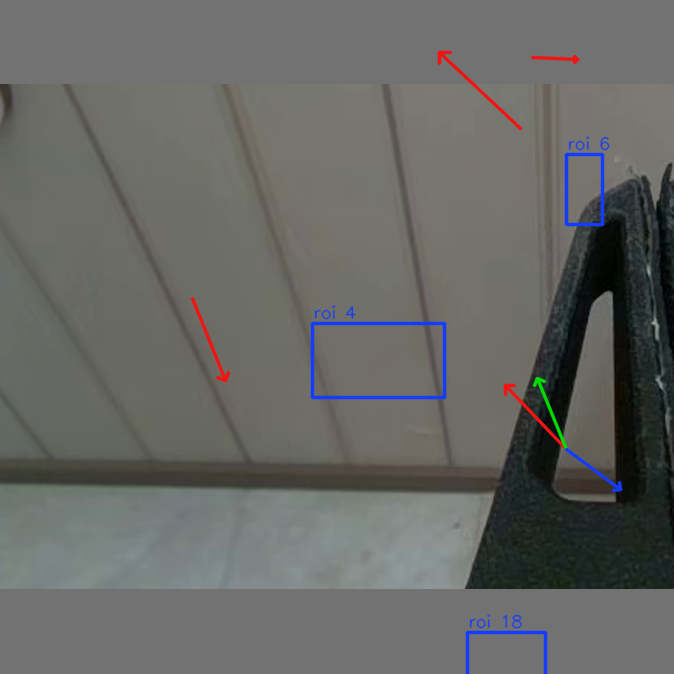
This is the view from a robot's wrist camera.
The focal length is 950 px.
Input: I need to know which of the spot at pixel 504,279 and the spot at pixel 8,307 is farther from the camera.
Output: The spot at pixel 8,307.
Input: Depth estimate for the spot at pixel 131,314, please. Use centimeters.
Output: About 98.7 centimeters.
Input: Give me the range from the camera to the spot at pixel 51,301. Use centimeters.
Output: About 99.4 centimeters.
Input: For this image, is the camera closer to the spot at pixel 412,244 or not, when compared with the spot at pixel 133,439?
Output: Yes.
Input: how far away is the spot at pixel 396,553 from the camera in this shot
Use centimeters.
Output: About 110.9 centimeters.
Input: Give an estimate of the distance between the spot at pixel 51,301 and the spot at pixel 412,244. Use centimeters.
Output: About 36.8 centimeters.
